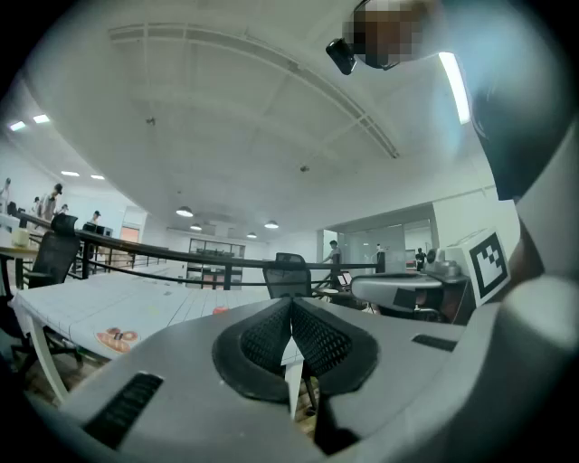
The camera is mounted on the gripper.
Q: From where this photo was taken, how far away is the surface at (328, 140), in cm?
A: ~261.6cm
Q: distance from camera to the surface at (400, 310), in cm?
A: ~10.5cm
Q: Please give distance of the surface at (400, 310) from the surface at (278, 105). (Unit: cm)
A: ~299.0cm
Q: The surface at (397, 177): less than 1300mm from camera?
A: No
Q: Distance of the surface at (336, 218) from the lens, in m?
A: ~3.863m
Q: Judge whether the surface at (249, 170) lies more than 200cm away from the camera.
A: Yes
